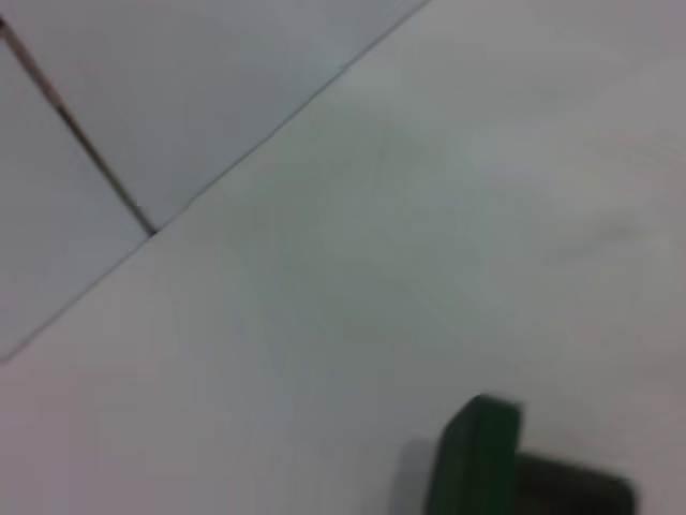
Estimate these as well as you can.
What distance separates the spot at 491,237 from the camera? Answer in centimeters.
32.0 cm

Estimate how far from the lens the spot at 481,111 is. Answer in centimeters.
36.8 cm

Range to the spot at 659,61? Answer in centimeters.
36.9 cm

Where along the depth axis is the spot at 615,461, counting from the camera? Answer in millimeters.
254 mm

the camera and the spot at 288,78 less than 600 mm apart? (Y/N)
Y

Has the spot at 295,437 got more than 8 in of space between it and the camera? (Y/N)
Y

